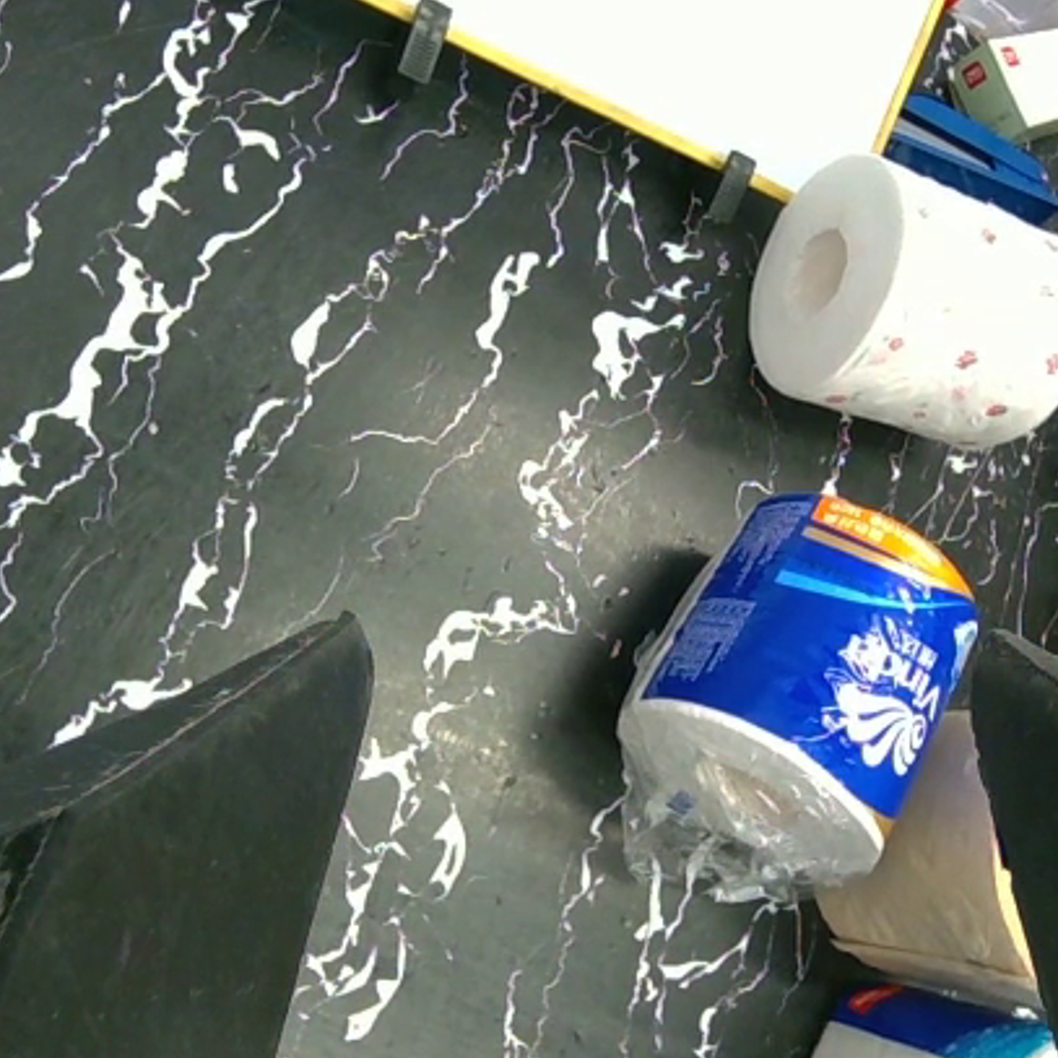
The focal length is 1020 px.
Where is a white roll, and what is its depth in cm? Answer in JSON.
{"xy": [916, 308], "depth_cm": 40.8}
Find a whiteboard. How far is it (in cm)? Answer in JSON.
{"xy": [755, 22], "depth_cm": 44.7}
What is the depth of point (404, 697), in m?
0.36
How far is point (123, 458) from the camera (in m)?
0.33
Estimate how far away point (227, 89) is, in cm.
38.0
